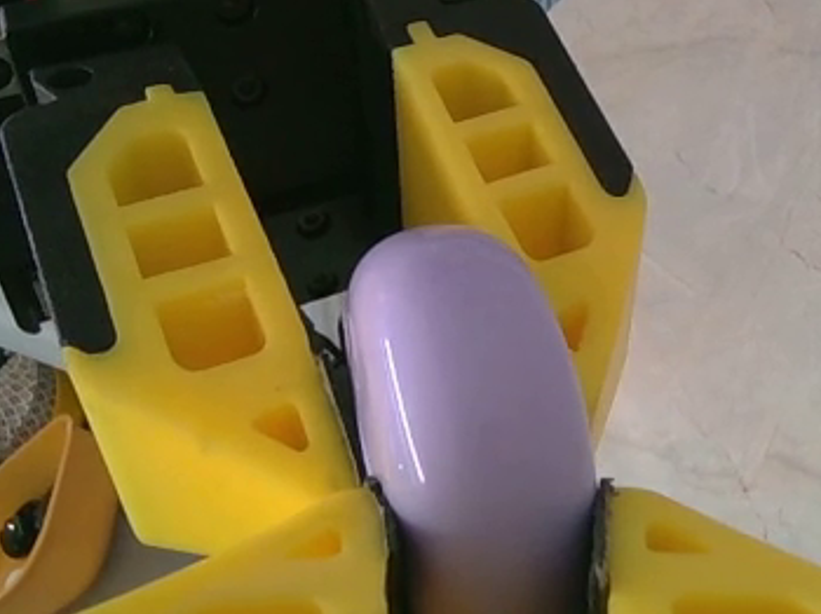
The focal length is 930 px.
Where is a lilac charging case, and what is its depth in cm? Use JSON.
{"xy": [475, 430], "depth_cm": 8.1}
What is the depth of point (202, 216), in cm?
11.1
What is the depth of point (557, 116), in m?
0.127
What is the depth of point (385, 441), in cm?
8.4
